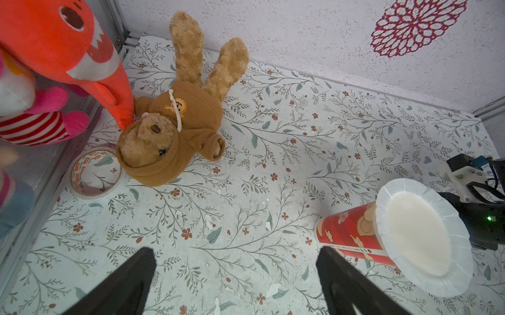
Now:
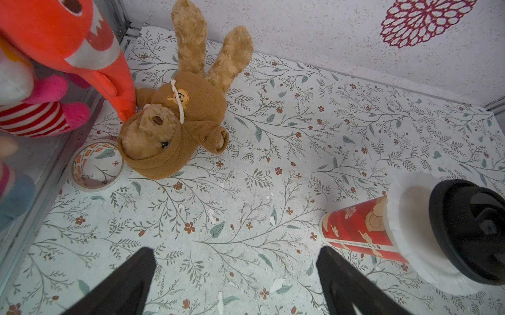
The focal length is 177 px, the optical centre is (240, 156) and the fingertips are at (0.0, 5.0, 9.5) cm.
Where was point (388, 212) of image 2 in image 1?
[377, 218]
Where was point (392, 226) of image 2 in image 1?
[381, 230]
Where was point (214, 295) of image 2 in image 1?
[211, 301]
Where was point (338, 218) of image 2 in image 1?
[332, 222]
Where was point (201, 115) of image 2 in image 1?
[198, 123]
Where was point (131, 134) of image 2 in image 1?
[129, 142]
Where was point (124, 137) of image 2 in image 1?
[123, 146]
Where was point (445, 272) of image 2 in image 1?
[431, 275]
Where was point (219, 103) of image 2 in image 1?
[216, 111]
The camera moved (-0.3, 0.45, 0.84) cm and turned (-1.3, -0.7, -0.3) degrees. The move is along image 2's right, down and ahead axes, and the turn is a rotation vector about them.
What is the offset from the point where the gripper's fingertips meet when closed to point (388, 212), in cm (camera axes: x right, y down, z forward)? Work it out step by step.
Match in image 1: (377, 218)
Lens distortion: small
With the camera's turn undone = (377, 218) rotated by (1.3, 0.7, 0.3) degrees = (379, 215)
Disparity in x = 379 - 388 = -9 px, too small to triangulate
Depth by eye ≈ 19.7 cm
Right of the camera ≈ 16.6 cm
Down from the camera ≈ 6.0 cm
Offset = (right, down, depth) - fingertips = (16.6, 6.0, 19.7) - (0.0, 5.0, 9.5) = (16.6, 1.0, 10.2) cm
Between the fingers? no
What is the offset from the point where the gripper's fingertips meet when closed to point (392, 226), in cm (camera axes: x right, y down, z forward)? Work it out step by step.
Match in image 1: (381, 230)
Lens distortion: small
With the camera's turn undone = (381, 230) rotated by (1.3, 0.7, 0.3) degrees = (383, 227)
Disparity in x = 383 - 392 = -9 px, too small to triangulate
Depth by eye ≈ 19.2 cm
Right of the camera ≈ 16.6 cm
Down from the camera ≈ 7.2 cm
Offset = (right, down, depth) - fingertips = (16.6, 7.2, 19.2) - (0.0, 5.0, 9.5) = (16.6, 2.2, 9.7) cm
Between the fingers? no
